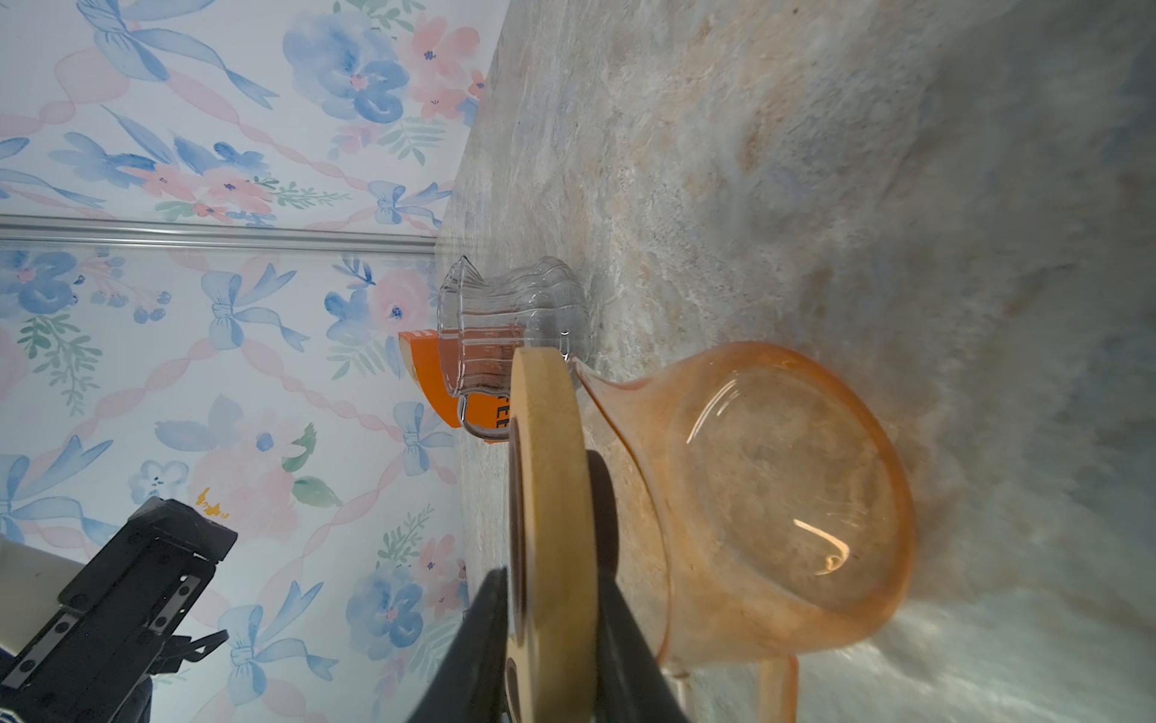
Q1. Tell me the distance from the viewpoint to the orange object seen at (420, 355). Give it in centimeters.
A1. around 35.5 centimeters

